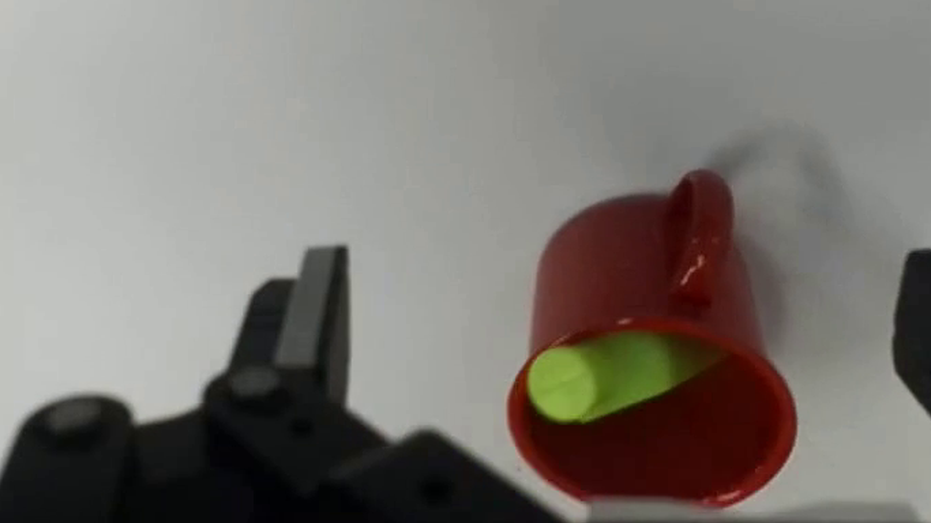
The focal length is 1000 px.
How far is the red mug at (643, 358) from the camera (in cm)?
35.1
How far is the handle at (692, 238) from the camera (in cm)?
34.3
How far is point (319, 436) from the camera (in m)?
0.107
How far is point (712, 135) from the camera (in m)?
0.371
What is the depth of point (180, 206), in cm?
42.6
